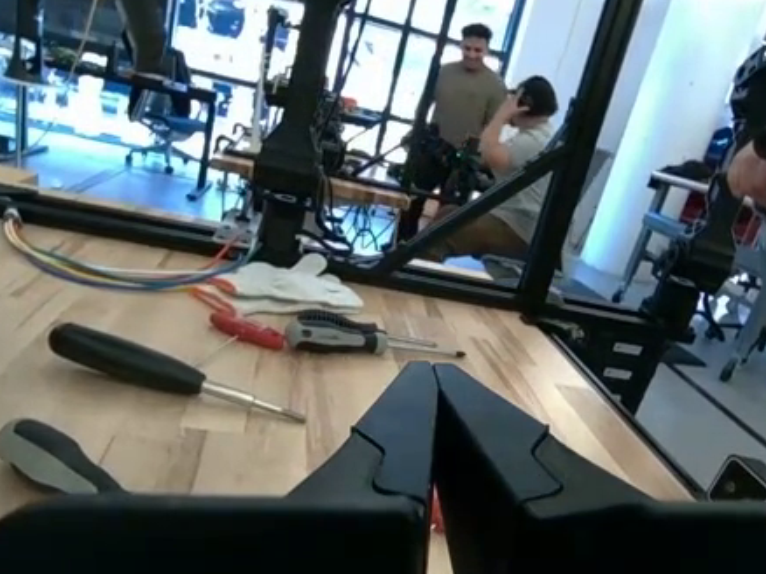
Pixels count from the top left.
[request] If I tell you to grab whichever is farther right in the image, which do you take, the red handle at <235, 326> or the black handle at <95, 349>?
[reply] The red handle.
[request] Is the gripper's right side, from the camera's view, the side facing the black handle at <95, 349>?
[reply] No.
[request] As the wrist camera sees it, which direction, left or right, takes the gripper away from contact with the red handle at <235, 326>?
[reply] Right.
